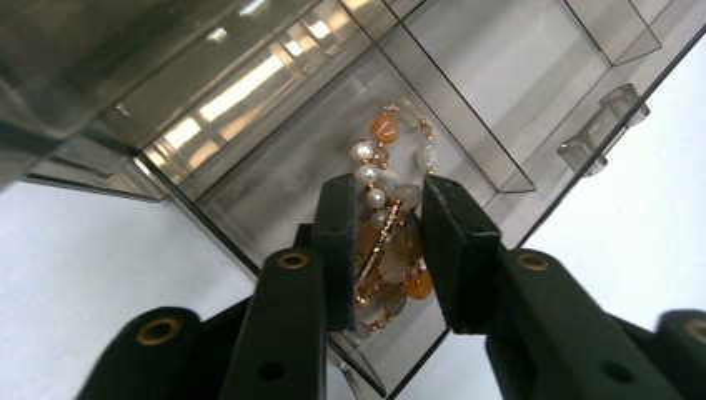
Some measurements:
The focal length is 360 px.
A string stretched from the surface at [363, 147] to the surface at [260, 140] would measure 31 mm.
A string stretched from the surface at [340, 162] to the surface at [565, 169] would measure 82 mm.
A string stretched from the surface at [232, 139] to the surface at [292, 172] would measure 20 mm.
